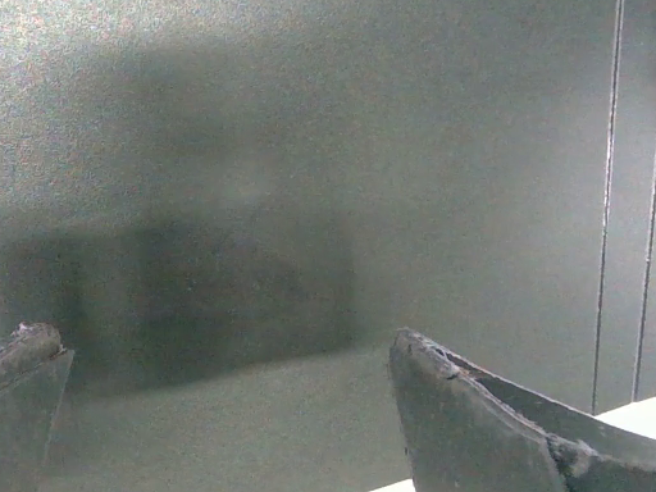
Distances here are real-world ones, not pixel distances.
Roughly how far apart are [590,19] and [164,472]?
19.0 centimetres

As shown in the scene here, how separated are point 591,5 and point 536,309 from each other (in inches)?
3.79

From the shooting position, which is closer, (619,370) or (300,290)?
(300,290)

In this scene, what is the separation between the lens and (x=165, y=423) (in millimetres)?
168

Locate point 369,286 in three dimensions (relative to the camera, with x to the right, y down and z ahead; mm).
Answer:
(12, 13, 178)

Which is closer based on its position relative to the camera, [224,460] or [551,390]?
[224,460]

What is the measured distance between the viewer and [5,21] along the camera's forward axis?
0.121 meters

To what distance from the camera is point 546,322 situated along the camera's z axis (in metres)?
0.209

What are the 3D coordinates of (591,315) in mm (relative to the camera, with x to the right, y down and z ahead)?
(94, 26, 215)

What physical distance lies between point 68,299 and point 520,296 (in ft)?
0.487

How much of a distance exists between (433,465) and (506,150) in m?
0.103

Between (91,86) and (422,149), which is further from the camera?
(422,149)

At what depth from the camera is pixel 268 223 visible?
160 mm

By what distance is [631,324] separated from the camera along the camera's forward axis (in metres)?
0.224

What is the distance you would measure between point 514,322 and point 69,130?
0.158 metres

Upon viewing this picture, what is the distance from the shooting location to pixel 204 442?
0.576 feet

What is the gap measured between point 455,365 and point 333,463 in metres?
0.101

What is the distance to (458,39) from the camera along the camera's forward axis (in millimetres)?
164

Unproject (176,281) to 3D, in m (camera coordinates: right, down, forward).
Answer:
(-0.044, 0.010, 0.155)

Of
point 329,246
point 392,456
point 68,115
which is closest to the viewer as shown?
point 68,115

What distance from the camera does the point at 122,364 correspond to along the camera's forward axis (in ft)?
0.515

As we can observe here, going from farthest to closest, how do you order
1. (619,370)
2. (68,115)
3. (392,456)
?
1. (619,370)
2. (392,456)
3. (68,115)

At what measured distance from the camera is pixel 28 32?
12.4cm
